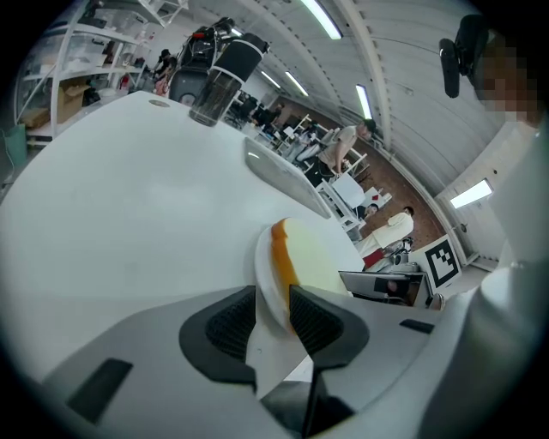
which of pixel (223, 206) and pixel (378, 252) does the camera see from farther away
Pixel (378, 252)
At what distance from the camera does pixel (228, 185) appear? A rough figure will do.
Approx. 0.19 m
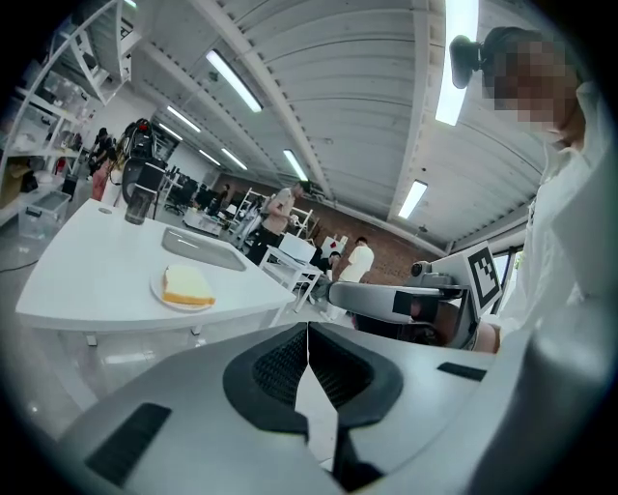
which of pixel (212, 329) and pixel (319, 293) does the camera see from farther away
Pixel (319, 293)
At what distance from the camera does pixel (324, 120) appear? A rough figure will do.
Approx. 1.95 m
